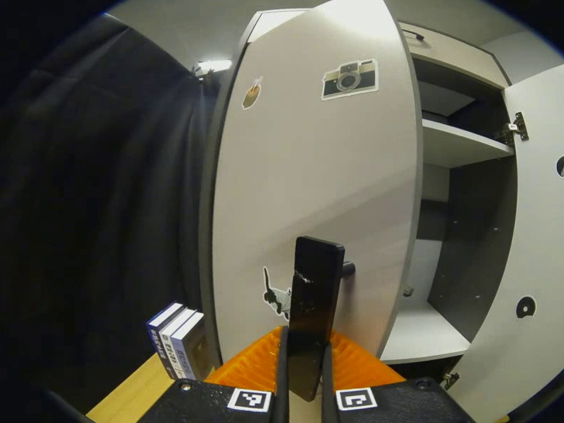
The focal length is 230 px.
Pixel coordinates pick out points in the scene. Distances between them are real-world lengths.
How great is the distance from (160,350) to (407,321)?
2.176ft

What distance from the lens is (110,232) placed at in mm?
602

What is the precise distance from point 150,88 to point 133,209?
52.1 centimetres

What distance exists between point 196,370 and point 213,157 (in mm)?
634

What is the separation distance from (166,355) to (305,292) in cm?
63.1

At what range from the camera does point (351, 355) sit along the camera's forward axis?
90mm

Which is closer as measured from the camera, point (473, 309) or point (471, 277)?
point (473, 309)

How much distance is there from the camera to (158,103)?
713 millimetres

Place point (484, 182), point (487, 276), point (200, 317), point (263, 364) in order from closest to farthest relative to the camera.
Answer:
point (263, 364) < point (487, 276) < point (484, 182) < point (200, 317)

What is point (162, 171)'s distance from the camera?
2.670 feet

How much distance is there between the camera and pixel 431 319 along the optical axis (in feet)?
1.355

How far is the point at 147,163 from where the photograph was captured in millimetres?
738

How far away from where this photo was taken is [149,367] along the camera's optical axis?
484mm

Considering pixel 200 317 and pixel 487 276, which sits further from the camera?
pixel 200 317

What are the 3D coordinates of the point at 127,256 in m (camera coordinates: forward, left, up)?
(0.665, 0.561, -0.167)

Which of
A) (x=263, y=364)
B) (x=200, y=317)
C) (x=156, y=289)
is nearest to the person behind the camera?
(x=263, y=364)

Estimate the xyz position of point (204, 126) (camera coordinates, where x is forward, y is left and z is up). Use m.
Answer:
(0.928, 0.356, 0.440)

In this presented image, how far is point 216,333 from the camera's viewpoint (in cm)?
32.1

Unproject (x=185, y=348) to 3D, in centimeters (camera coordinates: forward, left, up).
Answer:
(43.5, 25.4, -37.8)

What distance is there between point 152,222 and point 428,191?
3.070ft

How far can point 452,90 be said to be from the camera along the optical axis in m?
0.319

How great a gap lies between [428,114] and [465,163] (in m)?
0.206
